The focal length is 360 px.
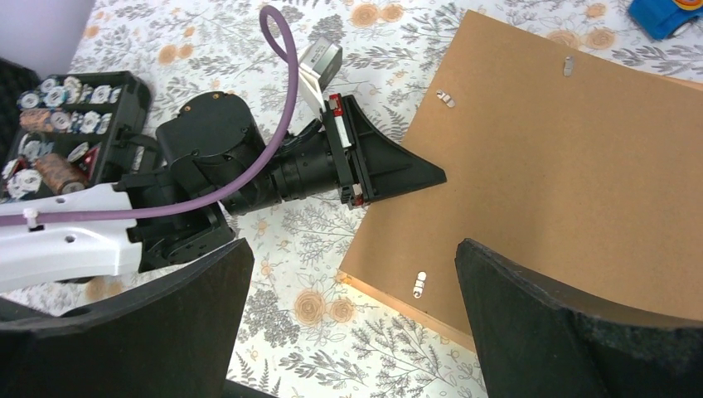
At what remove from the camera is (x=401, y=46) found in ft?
1.588

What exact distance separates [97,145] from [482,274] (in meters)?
0.622

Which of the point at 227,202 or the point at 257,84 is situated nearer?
the point at 227,202

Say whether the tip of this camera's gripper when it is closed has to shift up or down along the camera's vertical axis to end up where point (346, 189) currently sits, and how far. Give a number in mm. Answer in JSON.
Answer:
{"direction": "up", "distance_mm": 30}

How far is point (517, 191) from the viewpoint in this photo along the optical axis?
0.351m

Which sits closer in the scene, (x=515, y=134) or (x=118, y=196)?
(x=118, y=196)

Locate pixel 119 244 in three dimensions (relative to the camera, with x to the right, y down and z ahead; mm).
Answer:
(-179, 31, 271)

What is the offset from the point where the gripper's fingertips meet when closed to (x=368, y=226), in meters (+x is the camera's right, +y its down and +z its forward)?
(0.014, 0.004, 0.191)

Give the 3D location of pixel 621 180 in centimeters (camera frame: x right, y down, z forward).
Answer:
(26.2, -2.3, 34.9)

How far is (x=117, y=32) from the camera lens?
679mm

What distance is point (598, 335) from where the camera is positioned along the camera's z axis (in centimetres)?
6.2

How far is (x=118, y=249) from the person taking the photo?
0.271m

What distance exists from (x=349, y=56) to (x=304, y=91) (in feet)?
0.685

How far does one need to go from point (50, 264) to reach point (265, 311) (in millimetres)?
243

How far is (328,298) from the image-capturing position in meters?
0.429

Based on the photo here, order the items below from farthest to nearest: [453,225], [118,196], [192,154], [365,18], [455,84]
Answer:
[365,18] → [455,84] → [453,225] → [118,196] → [192,154]

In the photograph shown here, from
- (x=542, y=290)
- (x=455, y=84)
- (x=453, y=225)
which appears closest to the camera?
(x=542, y=290)

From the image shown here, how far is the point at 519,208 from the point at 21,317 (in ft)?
2.501

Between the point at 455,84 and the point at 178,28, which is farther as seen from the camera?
the point at 178,28

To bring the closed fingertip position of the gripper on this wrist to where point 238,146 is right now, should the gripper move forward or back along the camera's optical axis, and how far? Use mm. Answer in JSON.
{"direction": "forward", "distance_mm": 99}

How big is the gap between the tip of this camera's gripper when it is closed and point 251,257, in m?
0.044

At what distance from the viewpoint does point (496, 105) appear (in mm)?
372

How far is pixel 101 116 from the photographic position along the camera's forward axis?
1.862 feet

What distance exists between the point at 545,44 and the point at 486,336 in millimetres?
387

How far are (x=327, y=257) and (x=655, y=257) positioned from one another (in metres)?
0.333

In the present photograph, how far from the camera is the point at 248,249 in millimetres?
146

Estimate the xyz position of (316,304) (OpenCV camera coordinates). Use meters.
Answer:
(-0.047, 0.122, 0.432)
